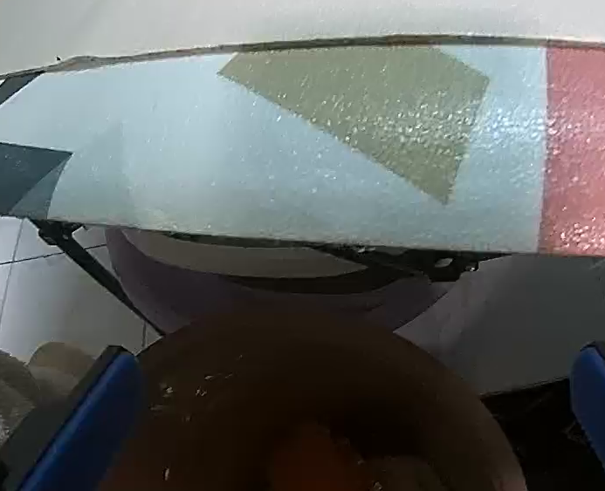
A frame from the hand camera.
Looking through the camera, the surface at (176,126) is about 0.166 m away.
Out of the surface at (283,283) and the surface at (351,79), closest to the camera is the surface at (351,79).
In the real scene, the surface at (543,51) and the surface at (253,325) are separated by 0.211 m, point to point.
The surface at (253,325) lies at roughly 0.297 m from the camera.
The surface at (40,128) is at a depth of 0.188 m.
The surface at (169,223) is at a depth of 0.161 m.
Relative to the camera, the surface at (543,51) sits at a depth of 0.139 m.
